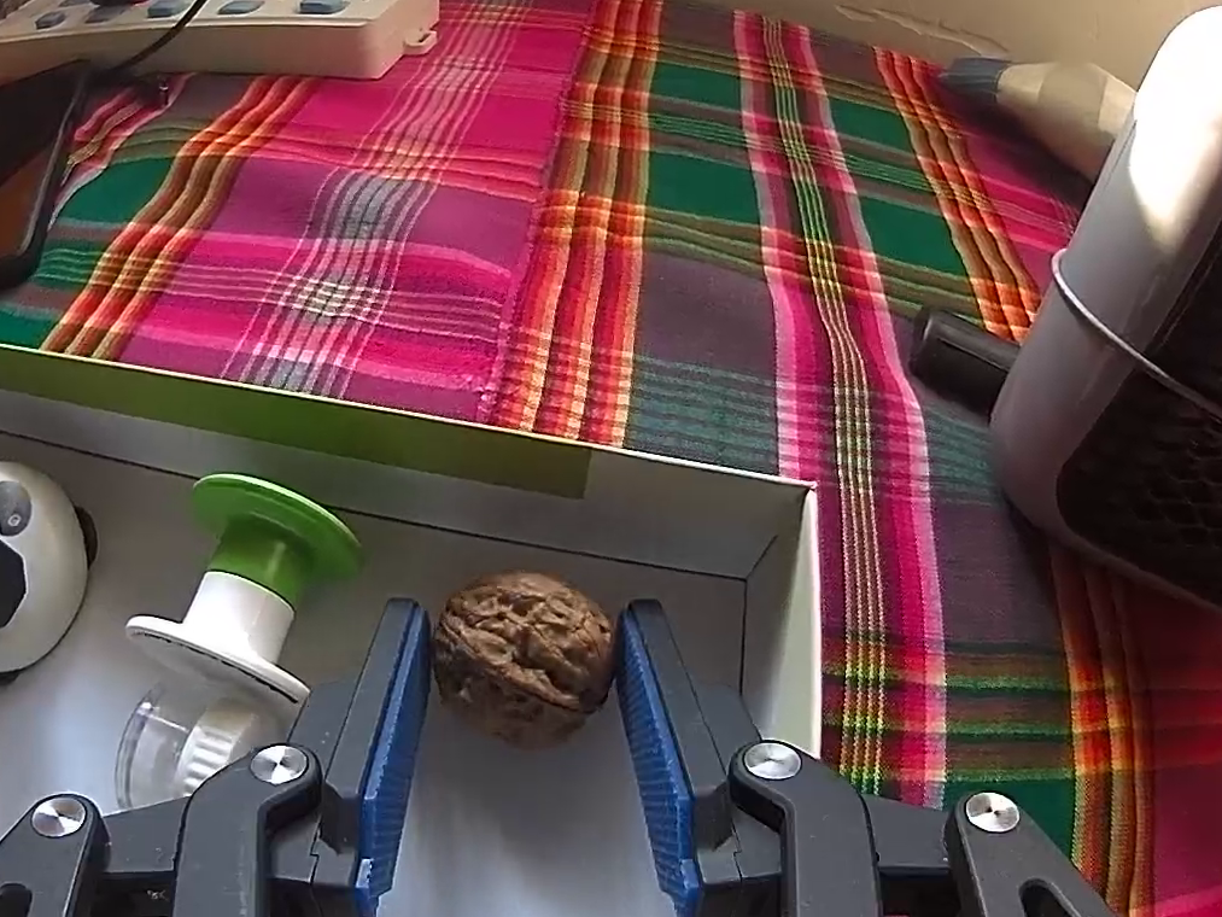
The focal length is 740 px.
In standard image coordinates, is the x value of the white round gadget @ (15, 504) greater than half the image width?
no

In an unaltered print of this photo, which half, right or left, should you tell a friend to check for the white round gadget?
left

